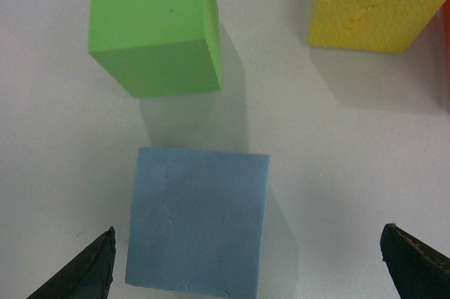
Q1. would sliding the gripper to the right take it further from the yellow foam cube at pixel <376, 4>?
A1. No.

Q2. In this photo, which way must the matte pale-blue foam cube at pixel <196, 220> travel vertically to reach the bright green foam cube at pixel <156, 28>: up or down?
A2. up

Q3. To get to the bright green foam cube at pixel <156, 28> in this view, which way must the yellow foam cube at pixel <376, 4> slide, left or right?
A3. left

